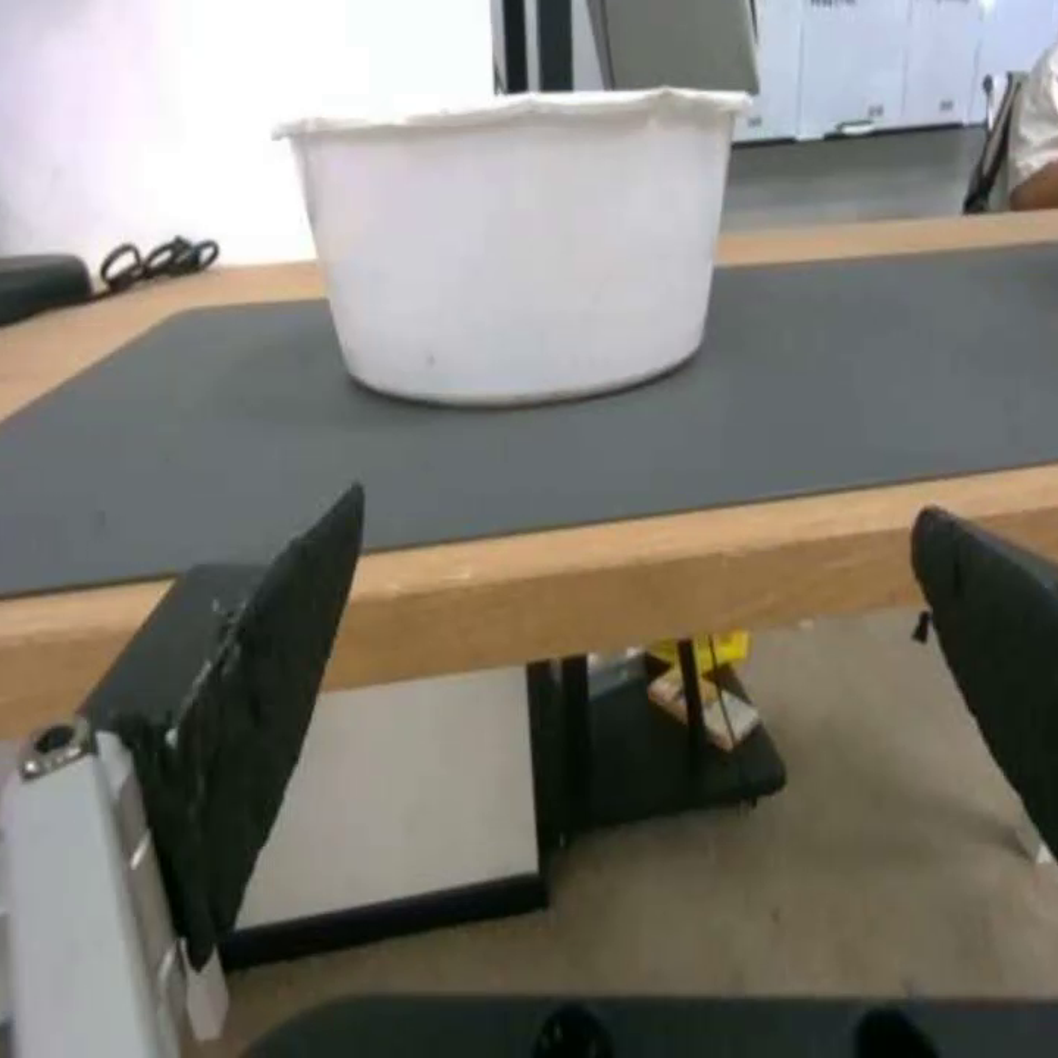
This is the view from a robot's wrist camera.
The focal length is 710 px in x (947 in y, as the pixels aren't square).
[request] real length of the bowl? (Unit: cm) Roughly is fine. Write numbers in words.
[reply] nineteen centimetres
